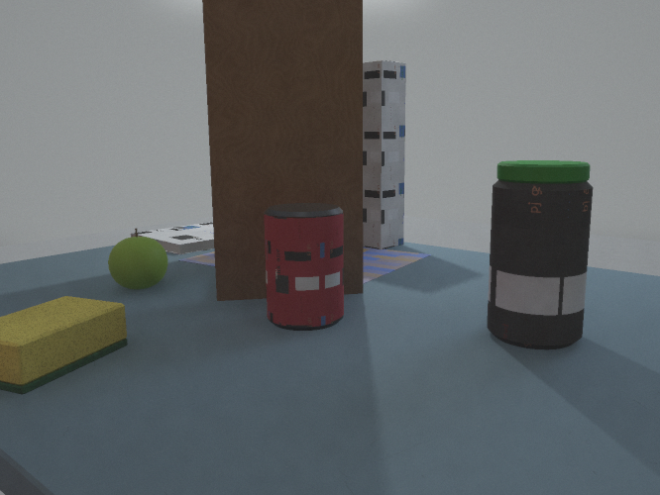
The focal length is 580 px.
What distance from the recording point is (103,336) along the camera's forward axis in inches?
18.71

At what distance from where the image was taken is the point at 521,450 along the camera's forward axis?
330 millimetres

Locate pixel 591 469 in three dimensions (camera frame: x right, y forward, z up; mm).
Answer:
(140, 311, -119)

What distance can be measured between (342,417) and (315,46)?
1.265 feet

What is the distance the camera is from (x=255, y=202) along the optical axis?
0.61m

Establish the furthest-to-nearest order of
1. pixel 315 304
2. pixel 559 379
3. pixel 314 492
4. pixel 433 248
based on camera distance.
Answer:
pixel 433 248 > pixel 315 304 > pixel 559 379 > pixel 314 492

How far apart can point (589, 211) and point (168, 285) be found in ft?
1.54

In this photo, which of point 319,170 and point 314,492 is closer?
point 314,492

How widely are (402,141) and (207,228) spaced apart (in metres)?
0.37

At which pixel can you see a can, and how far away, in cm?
(304, 265), 51.8 cm

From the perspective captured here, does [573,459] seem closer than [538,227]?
Yes

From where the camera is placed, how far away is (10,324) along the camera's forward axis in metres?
0.45

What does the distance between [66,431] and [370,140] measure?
2.043 feet

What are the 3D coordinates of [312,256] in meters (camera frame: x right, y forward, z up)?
(-0.015, 0.517, -0.008)

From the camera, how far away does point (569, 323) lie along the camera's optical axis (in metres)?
0.47

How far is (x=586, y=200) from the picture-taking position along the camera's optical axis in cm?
45.9

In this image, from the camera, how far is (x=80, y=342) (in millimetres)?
453

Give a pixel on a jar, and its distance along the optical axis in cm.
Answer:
(539, 252), 46.1 cm

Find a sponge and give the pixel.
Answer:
(39, 343)

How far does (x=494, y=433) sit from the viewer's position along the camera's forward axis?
13.79 inches
